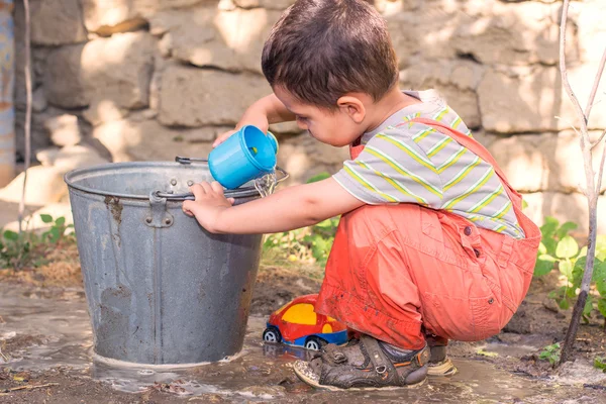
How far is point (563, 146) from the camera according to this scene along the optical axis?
4.32m

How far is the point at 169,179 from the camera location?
9.47 ft

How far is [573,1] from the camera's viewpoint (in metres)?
4.21

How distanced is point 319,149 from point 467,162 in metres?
2.35

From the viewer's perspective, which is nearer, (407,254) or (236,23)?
(407,254)

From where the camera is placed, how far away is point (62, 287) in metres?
3.65

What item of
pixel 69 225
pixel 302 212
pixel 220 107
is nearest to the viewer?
pixel 302 212

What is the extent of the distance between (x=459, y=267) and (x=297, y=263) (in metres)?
1.72

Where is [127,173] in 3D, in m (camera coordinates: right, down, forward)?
(-0.57, -0.09, 2.85)

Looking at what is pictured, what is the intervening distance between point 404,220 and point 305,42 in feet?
1.77

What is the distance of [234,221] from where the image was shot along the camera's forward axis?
2379mm

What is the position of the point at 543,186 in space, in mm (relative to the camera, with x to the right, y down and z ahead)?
(1200, -78, 4387)

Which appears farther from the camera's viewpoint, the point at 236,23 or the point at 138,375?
the point at 236,23

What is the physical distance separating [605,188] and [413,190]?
223 cm

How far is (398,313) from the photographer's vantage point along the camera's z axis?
2412mm

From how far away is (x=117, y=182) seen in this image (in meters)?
2.84

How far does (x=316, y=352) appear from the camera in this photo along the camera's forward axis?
266 centimetres

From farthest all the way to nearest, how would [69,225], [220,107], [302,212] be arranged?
1. [220,107]
2. [69,225]
3. [302,212]

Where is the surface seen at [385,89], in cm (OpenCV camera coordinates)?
(23, -31, 242)

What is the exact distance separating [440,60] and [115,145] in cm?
190

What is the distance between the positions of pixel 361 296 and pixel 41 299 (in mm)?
1562

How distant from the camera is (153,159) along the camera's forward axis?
493 cm

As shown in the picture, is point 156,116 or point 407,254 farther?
point 156,116
